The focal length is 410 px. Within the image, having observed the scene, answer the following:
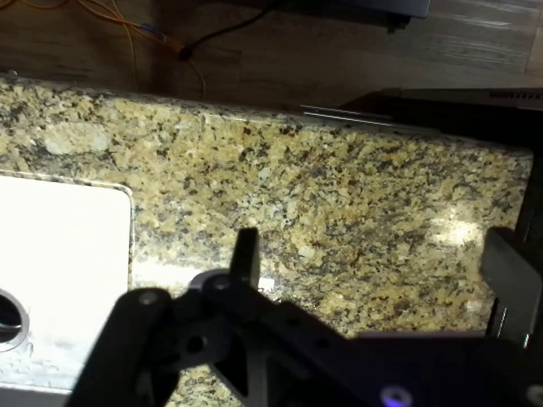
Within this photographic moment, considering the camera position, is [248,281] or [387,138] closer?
[248,281]

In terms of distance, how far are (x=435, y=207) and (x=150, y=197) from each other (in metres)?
0.290

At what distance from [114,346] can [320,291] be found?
0.369 meters

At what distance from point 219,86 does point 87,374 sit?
3.986 feet

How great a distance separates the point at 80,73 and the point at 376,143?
3.637ft

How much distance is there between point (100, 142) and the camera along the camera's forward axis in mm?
414

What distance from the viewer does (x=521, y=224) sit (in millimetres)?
409

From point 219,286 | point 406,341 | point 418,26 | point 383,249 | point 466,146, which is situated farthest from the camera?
point 418,26

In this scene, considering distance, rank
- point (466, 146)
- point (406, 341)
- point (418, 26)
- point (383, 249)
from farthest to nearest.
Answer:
1. point (418, 26)
2. point (383, 249)
3. point (466, 146)
4. point (406, 341)

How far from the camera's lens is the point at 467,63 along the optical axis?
1.177m

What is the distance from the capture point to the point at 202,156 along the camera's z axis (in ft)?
1.356

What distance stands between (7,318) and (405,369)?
0.756 meters

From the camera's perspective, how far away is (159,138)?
410 mm

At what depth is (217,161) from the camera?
0.414 m

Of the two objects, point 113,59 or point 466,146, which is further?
point 113,59

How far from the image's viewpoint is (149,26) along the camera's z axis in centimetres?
119.5

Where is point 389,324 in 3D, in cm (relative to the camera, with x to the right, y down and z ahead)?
(13.1, 13.4, 45.1)

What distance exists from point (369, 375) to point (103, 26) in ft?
4.391

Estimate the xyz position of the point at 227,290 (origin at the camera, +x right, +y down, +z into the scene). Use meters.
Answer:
(-0.012, 0.024, 0.113)

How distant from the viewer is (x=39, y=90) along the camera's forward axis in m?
0.402

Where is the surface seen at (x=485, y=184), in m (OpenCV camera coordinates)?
(0.216, -0.019, 0.406)

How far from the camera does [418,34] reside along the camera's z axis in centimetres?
116.7

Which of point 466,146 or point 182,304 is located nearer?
point 182,304
